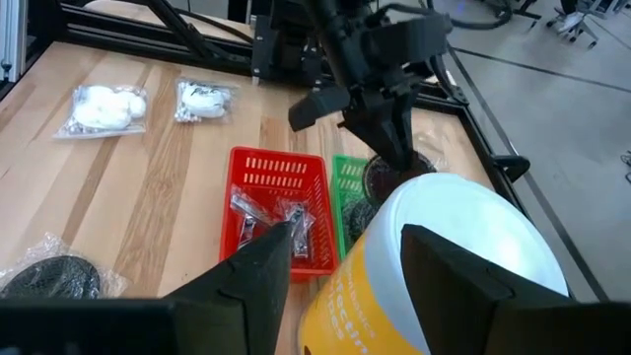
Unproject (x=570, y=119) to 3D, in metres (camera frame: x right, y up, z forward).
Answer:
(2.321, 0.538, 2.891)

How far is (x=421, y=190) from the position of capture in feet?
0.607

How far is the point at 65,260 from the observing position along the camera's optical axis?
30.1 cm

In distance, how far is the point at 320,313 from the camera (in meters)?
0.242

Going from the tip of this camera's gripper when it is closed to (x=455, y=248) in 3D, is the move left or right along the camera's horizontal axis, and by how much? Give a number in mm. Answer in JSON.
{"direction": "right", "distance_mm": 26}

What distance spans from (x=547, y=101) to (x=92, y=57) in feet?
11.860

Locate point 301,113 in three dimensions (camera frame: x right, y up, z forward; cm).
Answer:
(-1.3, 5.4, 26.7)

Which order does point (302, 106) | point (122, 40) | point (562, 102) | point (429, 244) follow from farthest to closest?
point (562, 102) > point (122, 40) > point (302, 106) > point (429, 244)

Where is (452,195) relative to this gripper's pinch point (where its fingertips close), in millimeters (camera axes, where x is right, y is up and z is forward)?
(70, 8, 79)

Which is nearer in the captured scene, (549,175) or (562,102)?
(549,175)

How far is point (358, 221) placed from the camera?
15.02 inches

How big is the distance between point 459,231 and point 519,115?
303.5 cm

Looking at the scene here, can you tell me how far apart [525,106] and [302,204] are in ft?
10.282

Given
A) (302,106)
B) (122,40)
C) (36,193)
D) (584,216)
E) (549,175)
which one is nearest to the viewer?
(302,106)

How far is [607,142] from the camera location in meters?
2.808

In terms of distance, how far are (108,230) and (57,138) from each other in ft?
0.485

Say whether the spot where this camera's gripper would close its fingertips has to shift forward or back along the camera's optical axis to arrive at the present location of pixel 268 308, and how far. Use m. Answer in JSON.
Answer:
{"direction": "back", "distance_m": 0.032}

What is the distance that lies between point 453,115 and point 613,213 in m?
2.364

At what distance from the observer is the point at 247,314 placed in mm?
61

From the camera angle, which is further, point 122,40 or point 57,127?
point 122,40

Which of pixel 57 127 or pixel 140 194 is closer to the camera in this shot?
pixel 140 194

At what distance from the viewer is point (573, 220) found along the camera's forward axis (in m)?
2.025

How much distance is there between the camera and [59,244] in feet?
1.025

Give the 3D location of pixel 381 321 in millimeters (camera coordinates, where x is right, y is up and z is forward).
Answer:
(34, -76, 168)

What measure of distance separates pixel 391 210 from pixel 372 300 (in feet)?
0.161

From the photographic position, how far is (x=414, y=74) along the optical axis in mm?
321

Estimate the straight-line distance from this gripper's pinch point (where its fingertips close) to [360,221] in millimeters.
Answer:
275
